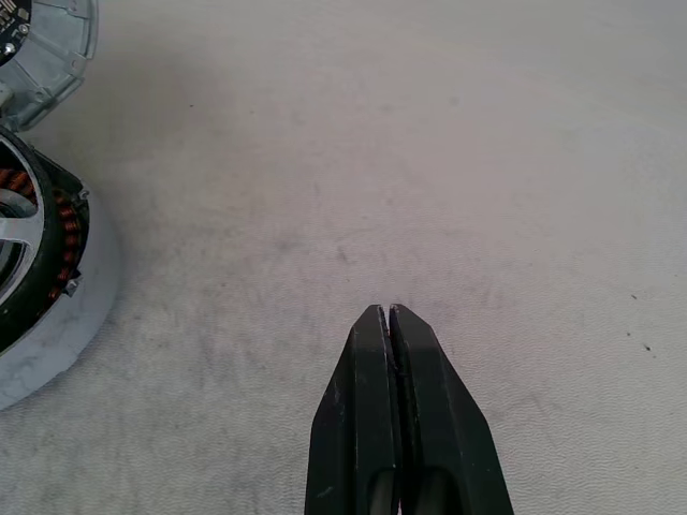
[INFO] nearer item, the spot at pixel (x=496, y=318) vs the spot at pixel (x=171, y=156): spot at pixel (x=496, y=318)
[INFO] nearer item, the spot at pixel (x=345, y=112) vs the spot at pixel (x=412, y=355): spot at pixel (x=412, y=355)
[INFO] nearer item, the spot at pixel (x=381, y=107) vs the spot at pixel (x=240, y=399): spot at pixel (x=240, y=399)
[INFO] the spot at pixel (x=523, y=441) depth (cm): 12.4
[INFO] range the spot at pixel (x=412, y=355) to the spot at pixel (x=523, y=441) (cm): 7.2
